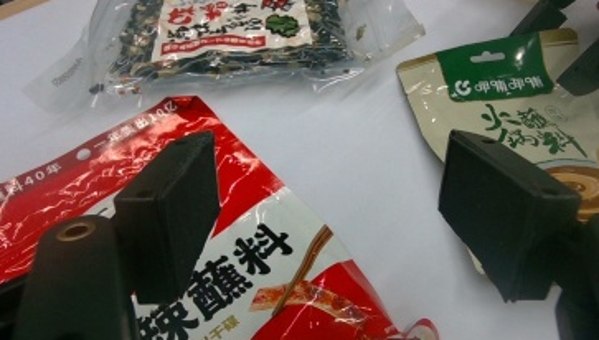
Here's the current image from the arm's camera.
**is the point at column 406, row 266 further away than 330 mm from cam
True or false?**
false

**How far off is the point at column 271, row 339 from whoever took this picture? (Unit: millimetres) Number only.**
144

**From the viewpoint of this shot, is the point at column 550, row 119 under 500 mm away? True or false?**
true

**Compute the depth of the point at column 96, row 203 in camera coordinates. (Unit: millimetres) Number only.**
200

**Is the separation between the point at column 550, row 192 and the camera under 100 mm? True or false?**
true

**I want to know how far the point at column 28, row 147 is from the camera. (Unit: millimetres) Number only.**
235

**What distance is the point at column 396, row 25 from the camera at? (Unit: millimetres) Number only.**
264

